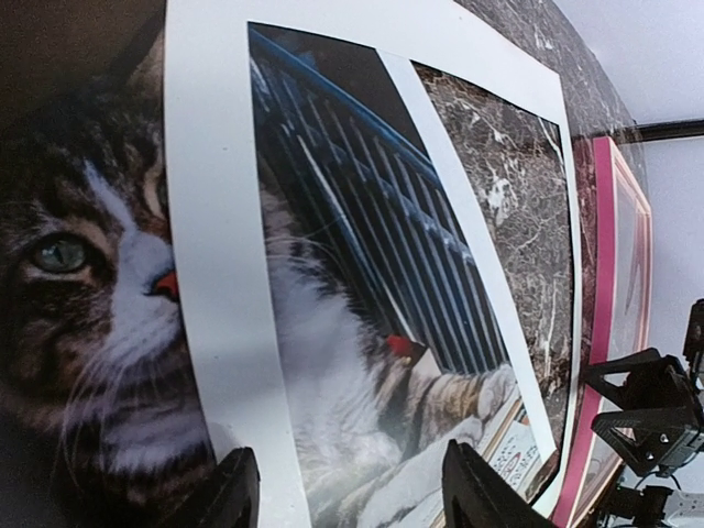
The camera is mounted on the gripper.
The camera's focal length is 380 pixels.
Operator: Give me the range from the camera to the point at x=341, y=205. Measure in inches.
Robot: The point at x=341, y=205 sits about 4.6 in away.
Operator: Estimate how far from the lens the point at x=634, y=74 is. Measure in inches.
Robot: I'd estimate 16.8 in.
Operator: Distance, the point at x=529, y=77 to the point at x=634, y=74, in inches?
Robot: Looks like 17.2 in.
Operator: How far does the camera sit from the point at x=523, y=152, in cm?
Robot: It's about 20.6 cm away.
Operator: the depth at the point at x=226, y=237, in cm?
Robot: 9.6 cm from the camera.
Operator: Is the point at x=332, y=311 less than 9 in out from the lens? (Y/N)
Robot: Y
